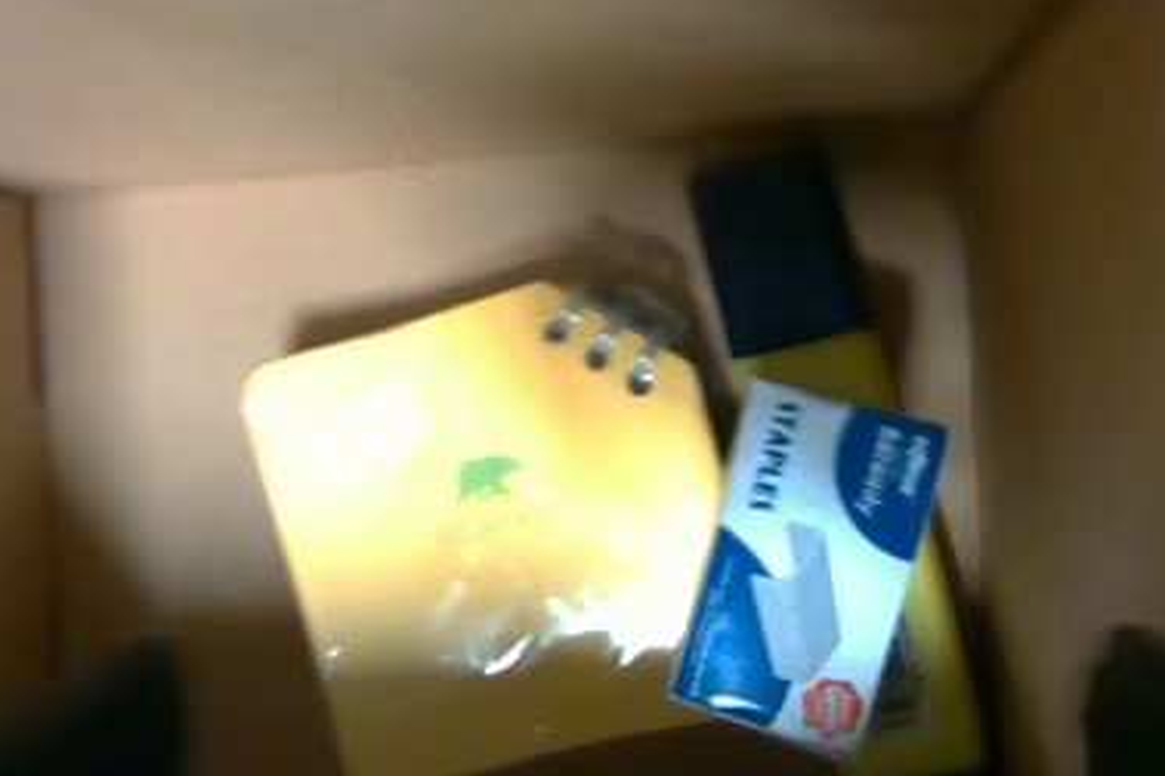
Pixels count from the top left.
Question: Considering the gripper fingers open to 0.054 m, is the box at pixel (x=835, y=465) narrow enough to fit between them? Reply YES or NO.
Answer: YES

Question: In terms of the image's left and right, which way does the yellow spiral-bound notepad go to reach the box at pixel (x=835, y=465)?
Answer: right

